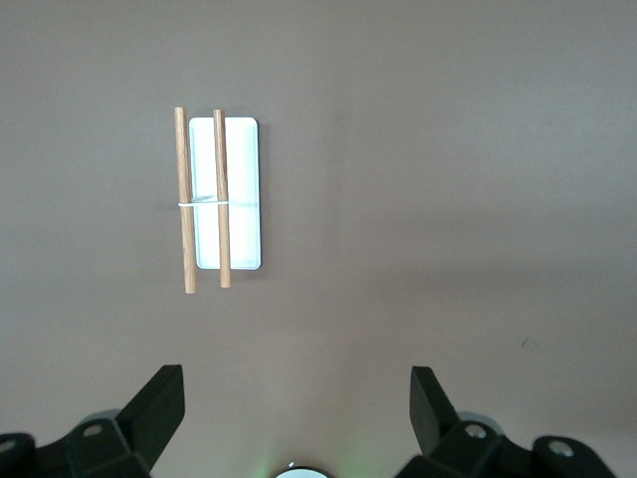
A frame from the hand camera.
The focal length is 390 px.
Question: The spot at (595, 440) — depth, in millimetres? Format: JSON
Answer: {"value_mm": 674}

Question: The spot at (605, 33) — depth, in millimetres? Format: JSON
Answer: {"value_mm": 555}

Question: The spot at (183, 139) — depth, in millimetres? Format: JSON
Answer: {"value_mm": 478}

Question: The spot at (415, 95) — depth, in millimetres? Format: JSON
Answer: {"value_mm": 582}

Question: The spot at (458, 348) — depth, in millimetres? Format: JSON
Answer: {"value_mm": 653}

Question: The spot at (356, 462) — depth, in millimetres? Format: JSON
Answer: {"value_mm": 703}

